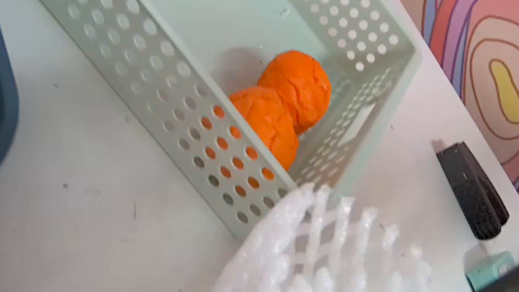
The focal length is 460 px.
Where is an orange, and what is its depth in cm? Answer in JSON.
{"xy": [296, 77], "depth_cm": 34.7}
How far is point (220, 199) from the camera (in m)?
0.30
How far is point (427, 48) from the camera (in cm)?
66.7
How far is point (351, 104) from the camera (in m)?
0.42
